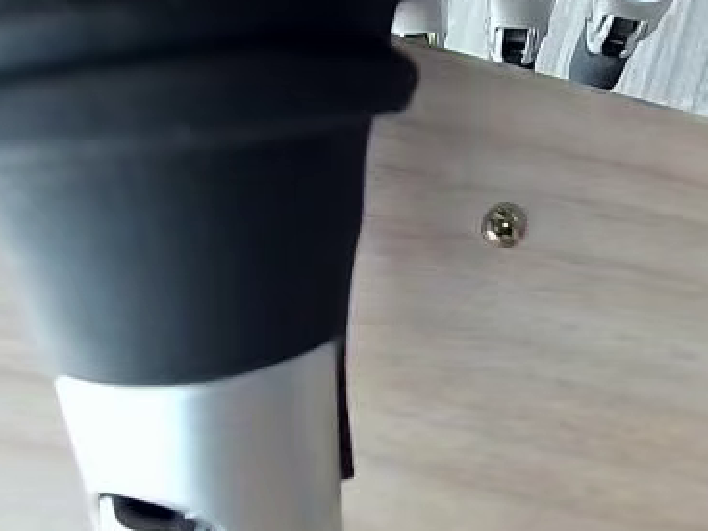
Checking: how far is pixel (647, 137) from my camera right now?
Approximately 119mm.
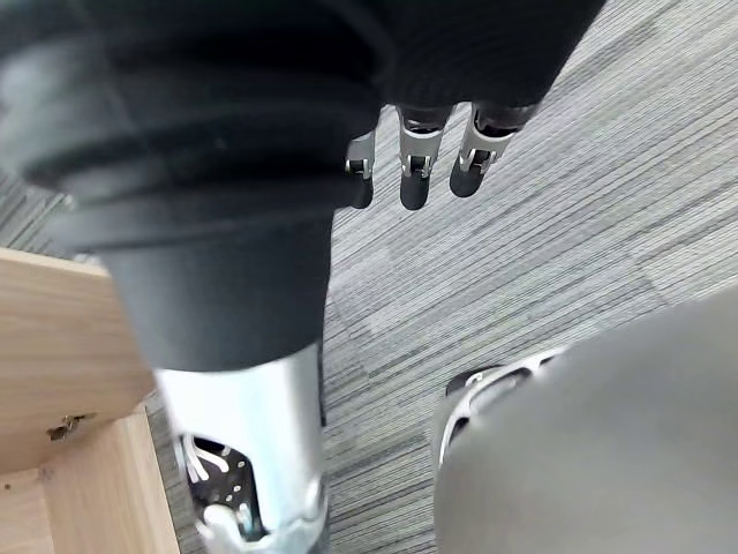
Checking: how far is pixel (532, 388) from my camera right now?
Approximately 170mm.
